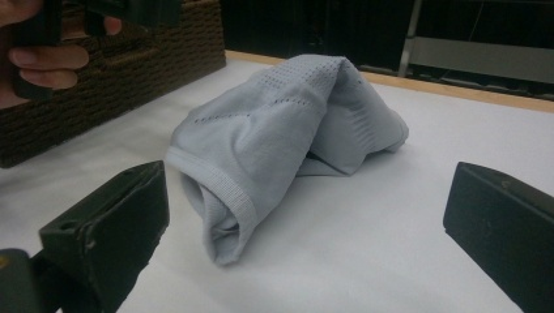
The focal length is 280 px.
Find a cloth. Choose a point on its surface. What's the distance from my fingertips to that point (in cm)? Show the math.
Where the fingertips would meet: pixel (298, 178), depth ≈ 11.2 cm
Cloth: pixel (288, 131), depth ≈ 19.0 cm
Forward = object depth - fingertip depth = 19.0 - 11.2 = 7.8 cm
Right of the fingertips ≈ -0.1 cm
Down from the fingertips ≈ -2.6 cm
Straight-line distance = √(forward² + right² + down²) = √(7.8² + (-0.1)² + (-2.6)²) = 8.2 cm
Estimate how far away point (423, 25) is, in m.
1.563
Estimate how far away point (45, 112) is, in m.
0.323
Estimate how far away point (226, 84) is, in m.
0.478
